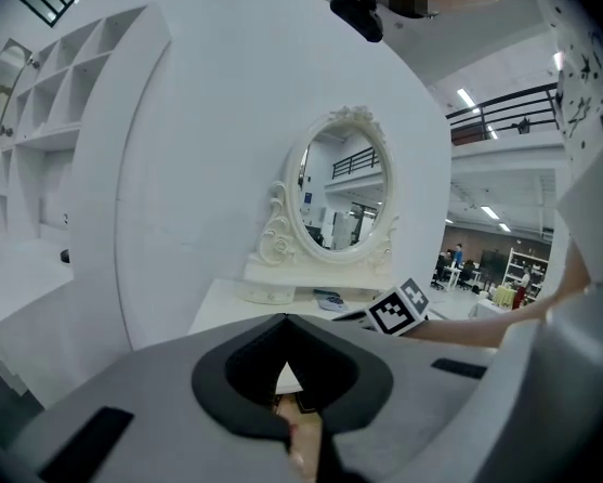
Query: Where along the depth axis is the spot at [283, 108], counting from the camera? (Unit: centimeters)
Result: Estimated at 56 cm.
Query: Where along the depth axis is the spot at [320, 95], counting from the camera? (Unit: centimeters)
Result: Estimated at 58 cm.
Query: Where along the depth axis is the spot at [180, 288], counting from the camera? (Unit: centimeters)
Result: Estimated at 58 cm.
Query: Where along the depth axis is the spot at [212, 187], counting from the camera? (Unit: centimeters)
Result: Estimated at 55 cm.
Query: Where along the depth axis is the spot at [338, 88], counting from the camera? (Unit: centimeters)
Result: Estimated at 59 cm.
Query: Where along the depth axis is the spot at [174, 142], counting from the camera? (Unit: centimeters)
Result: Estimated at 47 cm.
